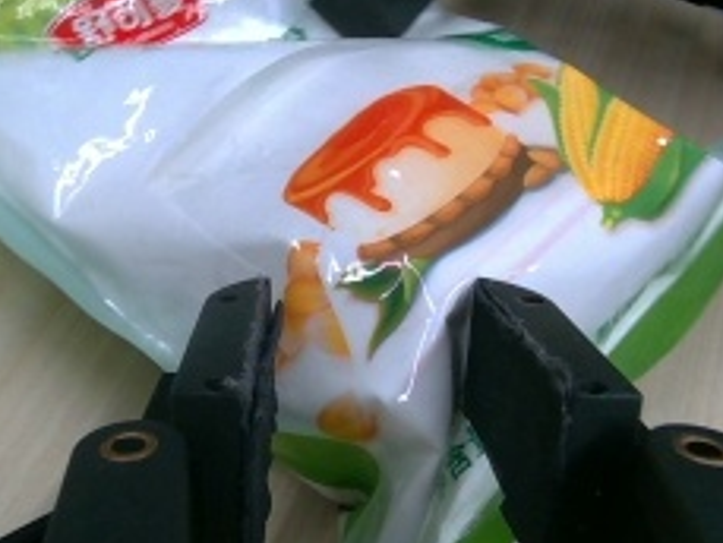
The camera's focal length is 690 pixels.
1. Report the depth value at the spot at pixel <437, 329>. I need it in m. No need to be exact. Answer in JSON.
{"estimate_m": 0.09}
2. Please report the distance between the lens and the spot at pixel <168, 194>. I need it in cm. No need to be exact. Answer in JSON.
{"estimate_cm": 11}
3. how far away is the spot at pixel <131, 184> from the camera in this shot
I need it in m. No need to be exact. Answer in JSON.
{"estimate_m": 0.11}
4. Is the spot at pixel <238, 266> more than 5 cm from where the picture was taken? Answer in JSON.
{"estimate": true}
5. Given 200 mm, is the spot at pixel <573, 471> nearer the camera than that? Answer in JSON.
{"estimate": true}
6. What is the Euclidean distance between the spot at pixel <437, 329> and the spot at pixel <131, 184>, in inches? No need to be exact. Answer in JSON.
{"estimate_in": 2}
